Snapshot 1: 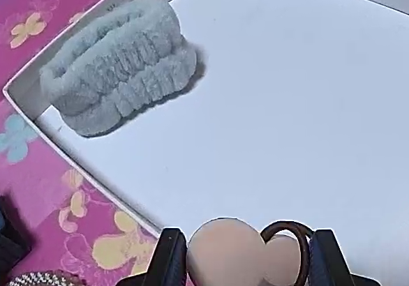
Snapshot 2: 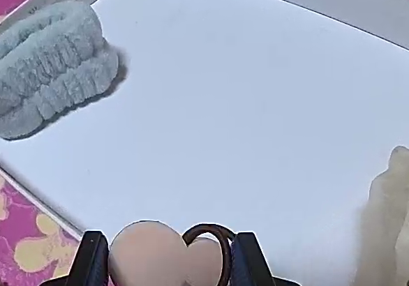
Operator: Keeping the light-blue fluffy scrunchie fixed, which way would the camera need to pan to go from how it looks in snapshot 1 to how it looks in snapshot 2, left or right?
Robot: Right.
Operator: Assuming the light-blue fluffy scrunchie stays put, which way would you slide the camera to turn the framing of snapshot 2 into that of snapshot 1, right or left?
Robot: Left.
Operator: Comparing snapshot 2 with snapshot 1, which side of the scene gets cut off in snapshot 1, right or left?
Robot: Right.
